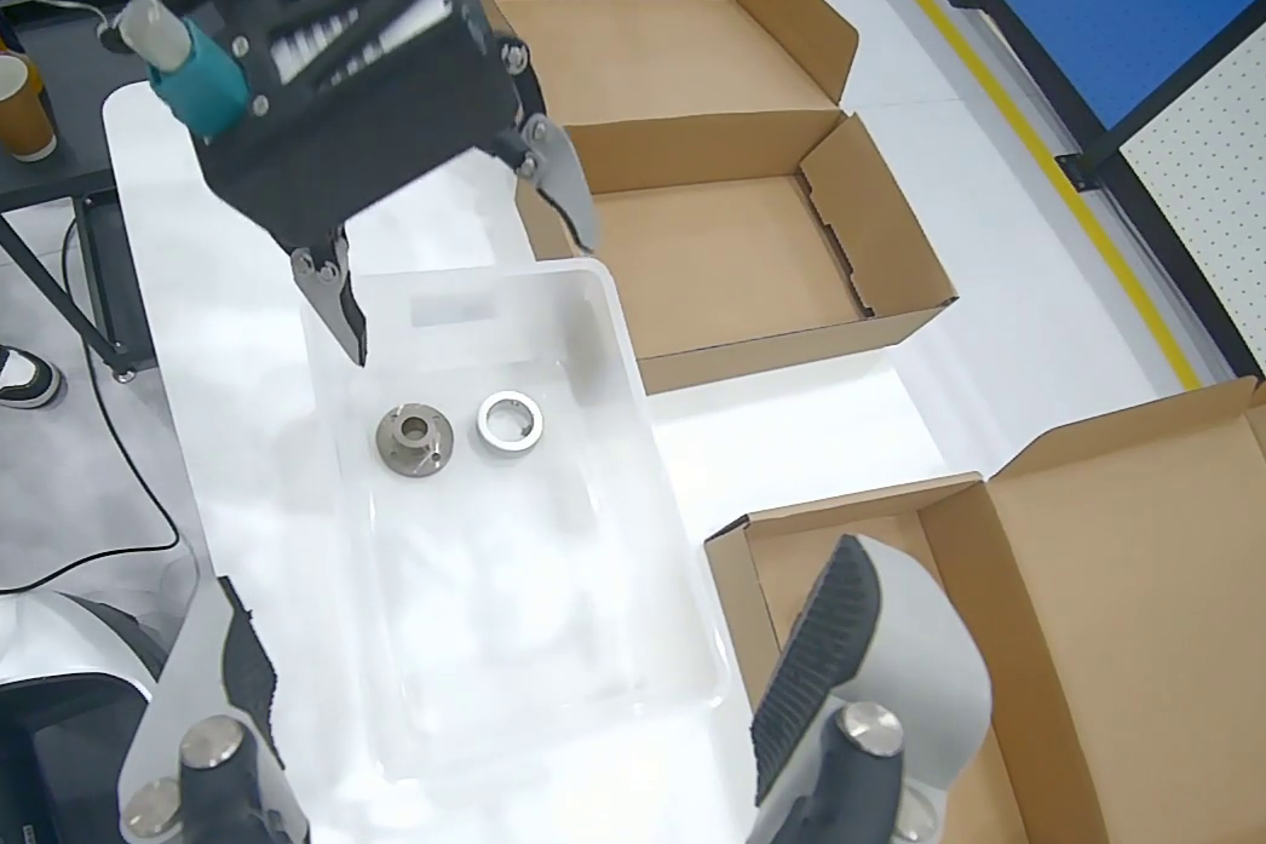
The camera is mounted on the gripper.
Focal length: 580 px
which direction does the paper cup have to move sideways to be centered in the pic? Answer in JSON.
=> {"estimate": "right"}
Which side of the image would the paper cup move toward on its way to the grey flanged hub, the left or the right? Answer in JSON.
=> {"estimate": "right"}
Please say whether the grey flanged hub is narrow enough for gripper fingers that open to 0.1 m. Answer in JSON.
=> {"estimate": true}
